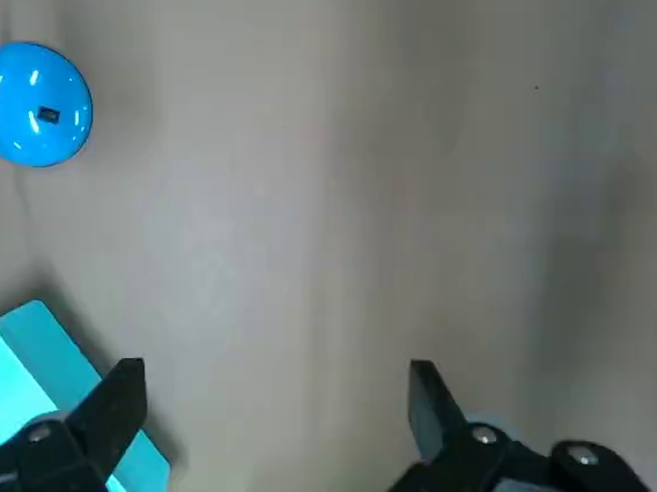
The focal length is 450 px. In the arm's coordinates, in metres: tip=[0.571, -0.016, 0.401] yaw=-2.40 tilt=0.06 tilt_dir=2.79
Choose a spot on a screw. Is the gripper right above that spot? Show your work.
Screw: at (482, 434)
Where the gripper would land: (293, 204)
Gap right in the picture ≈ 0.046 m
Gap up in the picture ≈ 0.015 m (measured in the arm's xy plane; from this camera angle, the point appears below the landing spot)
Picture right, in the arm's axes = (cos(yaw), sin(yaw)) = (cos(-2.40), sin(-2.40)) = (-0.737, -0.675)
Picture up, in the arm's axes = (-sin(yaw), cos(yaw)) = (0.675, -0.737)
Move = gap right × picture right + gap up × picture up = 0.046 × (-0.737, -0.675) + 0.015 × (0.675, -0.737) = (-0.024, -0.042) m
Goal = tip + move = (0.571, -0.016) + (-0.024, -0.042) = (0.547, -0.058) m
Length of the move = √((-0.024)² + (-0.042)²) = 0.048 m
Lined up (within 0.02 m)? 0.048 ≥ 0.02, so no
